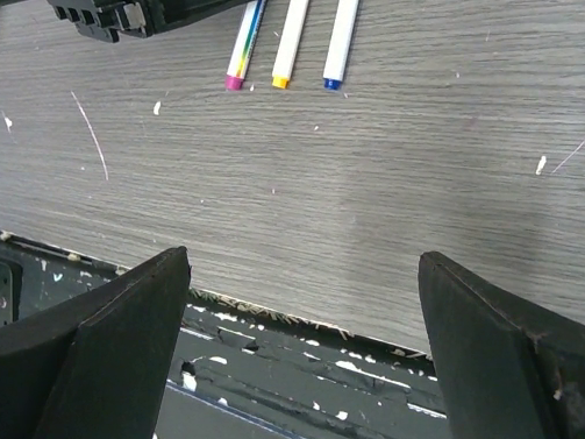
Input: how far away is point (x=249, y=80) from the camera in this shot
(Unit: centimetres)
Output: 26.6 centimeters
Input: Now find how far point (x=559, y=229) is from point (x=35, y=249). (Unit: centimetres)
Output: 40.7 centimeters
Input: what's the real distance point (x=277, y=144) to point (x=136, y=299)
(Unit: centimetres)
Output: 16.6 centimeters
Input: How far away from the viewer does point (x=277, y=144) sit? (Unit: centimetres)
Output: 26.0 centimeters
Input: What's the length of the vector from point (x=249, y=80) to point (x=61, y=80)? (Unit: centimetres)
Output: 18.7 centimeters
